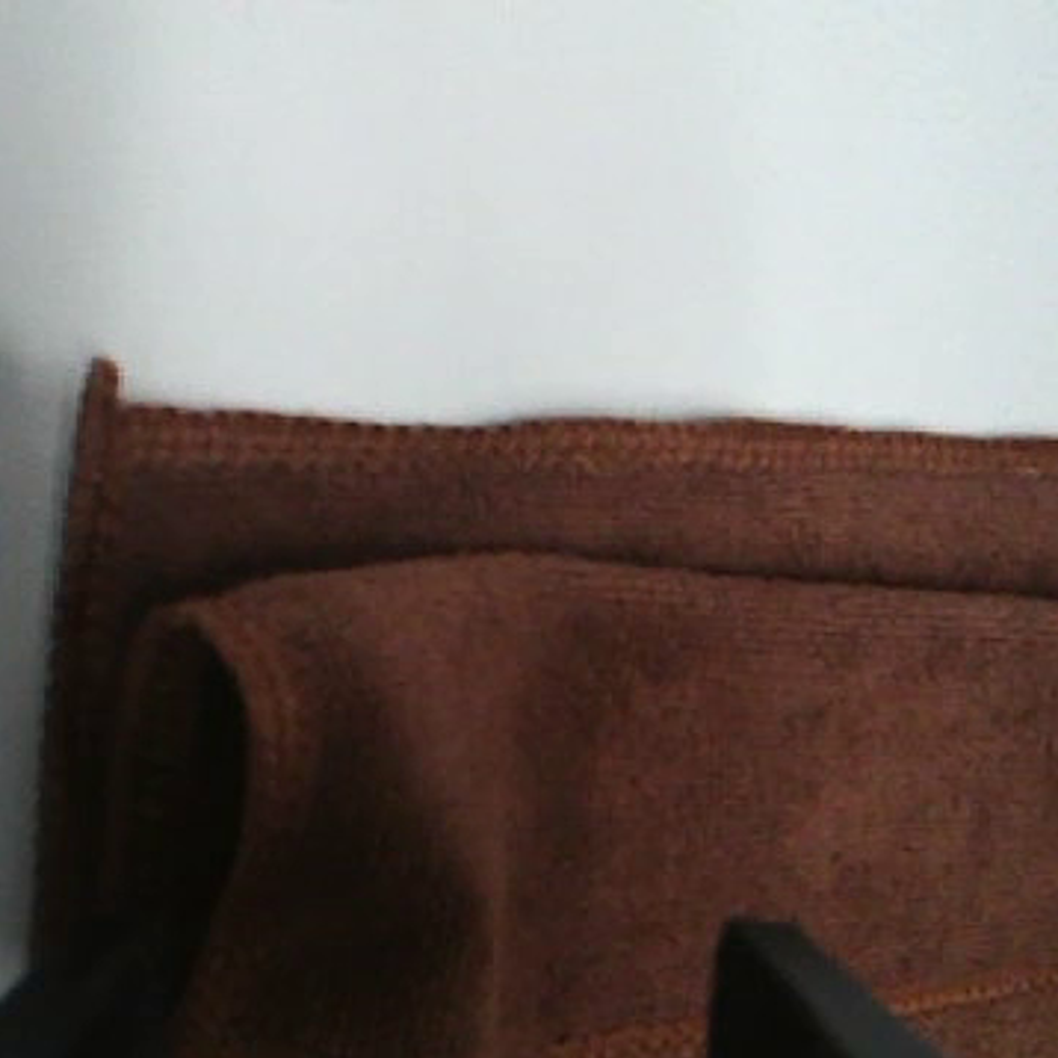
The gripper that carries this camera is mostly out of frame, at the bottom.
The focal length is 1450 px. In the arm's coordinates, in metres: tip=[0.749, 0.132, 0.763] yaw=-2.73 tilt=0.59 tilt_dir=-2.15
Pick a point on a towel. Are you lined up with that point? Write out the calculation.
Towel: pixel (684, 769)
Where the gripper would land: (348, 978)
Gap right in the image ~ 0.052 m
Gap up in the image ~ 0.014 m
Image right, in the arm's axes = (cos(yaw), sin(yaw)) = (cos(-2.73), sin(-2.73)) = (-0.916, -0.400)
Image up, in the arm's axes = (-sin(yaw), cos(yaw)) = (0.400, -0.916)
Move = gap right * image right + gap up * image up = 0.052 * (-0.916, -0.400) + 0.014 * (0.400, -0.916) = (-0.042, -0.034) m
Goal = tip + move = (0.749, 0.132) + (-0.042, -0.034) = (0.707, 0.098) m
Length of the move = sqrt((-0.042)**2 + (-0.034)**2) = 0.054 m
Lined up (within 0.02 m)? 0.054 >= 0.02, so no
